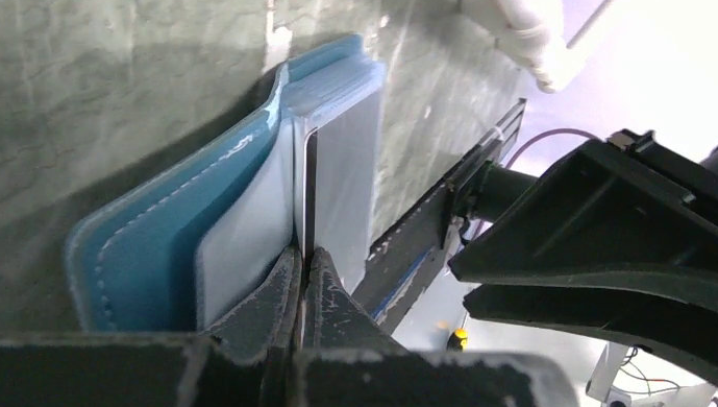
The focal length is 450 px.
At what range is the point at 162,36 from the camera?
10.5cm

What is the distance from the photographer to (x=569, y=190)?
0.21 m

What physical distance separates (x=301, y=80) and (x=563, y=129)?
2.236ft

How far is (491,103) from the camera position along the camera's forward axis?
1.627 ft

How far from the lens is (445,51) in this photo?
303 millimetres

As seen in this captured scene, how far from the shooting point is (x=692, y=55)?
61.4 centimetres

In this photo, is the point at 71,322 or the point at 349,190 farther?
the point at 349,190

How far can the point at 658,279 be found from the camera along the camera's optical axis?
0.17 metres

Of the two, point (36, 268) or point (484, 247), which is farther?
point (484, 247)

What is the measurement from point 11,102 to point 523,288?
0.22 m

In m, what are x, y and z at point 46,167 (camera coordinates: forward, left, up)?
(0.090, 0.066, 0.008)

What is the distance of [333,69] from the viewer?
14.6 cm

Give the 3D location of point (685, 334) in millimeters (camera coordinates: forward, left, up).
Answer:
(203, -141, -57)

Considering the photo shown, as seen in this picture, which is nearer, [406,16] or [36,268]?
[36,268]

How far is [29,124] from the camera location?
0.276 feet

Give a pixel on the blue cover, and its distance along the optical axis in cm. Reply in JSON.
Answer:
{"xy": [148, 244], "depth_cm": 10.1}

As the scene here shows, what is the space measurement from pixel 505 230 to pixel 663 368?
0.79 m

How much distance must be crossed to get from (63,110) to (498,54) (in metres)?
0.43
